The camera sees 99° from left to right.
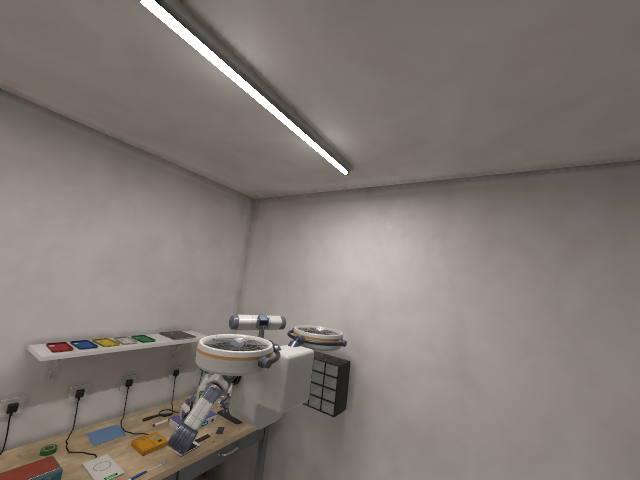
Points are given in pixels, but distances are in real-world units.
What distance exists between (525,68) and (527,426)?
1.53m

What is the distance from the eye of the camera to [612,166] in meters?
1.31

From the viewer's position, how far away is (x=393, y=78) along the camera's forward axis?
37.52 inches

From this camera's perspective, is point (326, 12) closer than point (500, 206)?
Yes

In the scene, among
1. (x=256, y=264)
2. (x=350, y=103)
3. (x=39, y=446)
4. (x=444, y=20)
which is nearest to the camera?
(x=444, y=20)

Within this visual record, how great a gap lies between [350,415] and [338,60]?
1.93 m

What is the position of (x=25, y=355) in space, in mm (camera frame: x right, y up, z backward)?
(-1484, -582, -1372)

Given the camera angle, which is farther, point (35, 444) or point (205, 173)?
point (205, 173)

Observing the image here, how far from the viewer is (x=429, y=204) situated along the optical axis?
1743mm

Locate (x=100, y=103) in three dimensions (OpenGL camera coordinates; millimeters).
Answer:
(-1065, 662, -1321)

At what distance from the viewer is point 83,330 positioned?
156.4 centimetres

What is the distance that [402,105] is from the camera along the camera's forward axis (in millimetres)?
1085

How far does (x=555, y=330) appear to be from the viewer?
1.31 metres

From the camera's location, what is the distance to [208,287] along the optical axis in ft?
7.33

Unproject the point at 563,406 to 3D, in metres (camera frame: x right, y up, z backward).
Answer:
(1.112, -0.760, -1.244)

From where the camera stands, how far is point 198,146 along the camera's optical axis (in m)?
1.66

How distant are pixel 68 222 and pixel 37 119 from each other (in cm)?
53.6

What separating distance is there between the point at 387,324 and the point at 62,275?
1.89m

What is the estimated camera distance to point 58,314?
1474mm

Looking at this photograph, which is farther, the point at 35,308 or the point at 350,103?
the point at 35,308

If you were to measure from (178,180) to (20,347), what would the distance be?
49.56 inches

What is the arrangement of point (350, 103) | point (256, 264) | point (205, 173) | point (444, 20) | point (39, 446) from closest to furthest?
point (444, 20) < point (350, 103) < point (39, 446) < point (205, 173) < point (256, 264)

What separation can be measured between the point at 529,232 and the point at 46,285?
2.56 m
